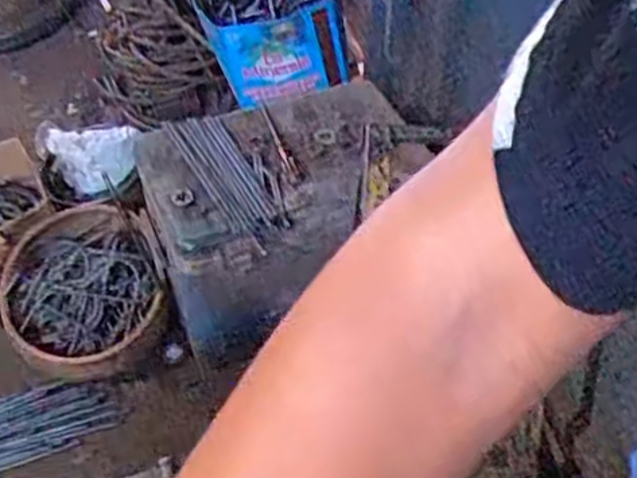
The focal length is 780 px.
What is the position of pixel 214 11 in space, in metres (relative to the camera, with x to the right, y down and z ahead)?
(-0.279, -0.613, 2.107)

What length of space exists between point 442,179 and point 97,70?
6.564ft

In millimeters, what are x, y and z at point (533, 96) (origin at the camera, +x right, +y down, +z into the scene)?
(61, -41, 225)

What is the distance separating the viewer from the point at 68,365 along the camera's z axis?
140.3 centimetres

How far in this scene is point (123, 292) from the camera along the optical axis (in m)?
1.44

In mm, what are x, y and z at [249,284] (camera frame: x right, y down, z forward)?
(-120, 80, 1364)

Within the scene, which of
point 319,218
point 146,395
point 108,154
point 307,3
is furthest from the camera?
point 307,3

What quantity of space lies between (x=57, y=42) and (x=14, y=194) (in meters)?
0.82

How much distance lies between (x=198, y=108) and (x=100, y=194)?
23.06 inches

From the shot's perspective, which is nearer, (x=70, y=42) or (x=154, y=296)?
(x=154, y=296)

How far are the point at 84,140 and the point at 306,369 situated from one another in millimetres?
1610

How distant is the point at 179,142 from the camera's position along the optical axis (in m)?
1.40

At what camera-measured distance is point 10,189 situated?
1.65 m

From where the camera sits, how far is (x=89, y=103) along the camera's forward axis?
2.12 m

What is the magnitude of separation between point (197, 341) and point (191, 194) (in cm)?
30.1

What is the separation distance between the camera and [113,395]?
1464 mm

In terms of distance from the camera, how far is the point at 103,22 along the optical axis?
2.37m

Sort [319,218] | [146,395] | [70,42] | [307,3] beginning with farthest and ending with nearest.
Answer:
[70,42]
[307,3]
[146,395]
[319,218]

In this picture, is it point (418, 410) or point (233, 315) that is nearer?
point (418, 410)

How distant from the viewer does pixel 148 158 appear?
1.41 meters

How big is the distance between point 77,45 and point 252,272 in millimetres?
1309

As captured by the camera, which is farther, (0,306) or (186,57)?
(186,57)

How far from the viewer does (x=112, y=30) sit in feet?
7.63
